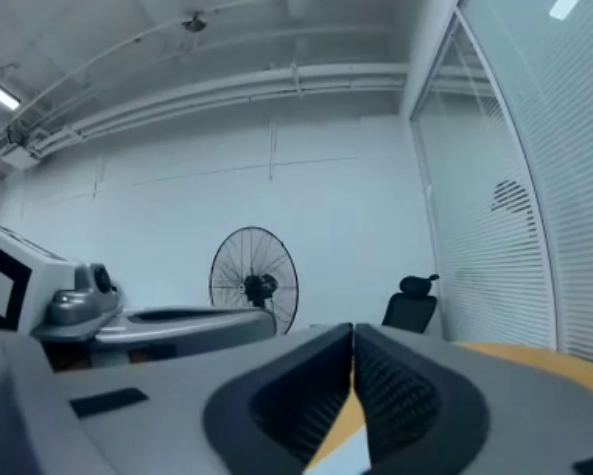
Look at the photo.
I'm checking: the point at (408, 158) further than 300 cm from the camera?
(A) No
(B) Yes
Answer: A
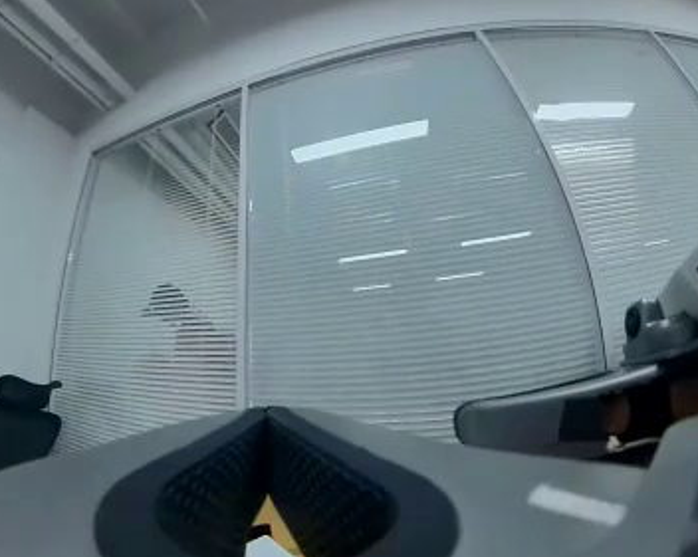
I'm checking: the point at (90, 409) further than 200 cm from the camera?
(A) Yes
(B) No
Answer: B
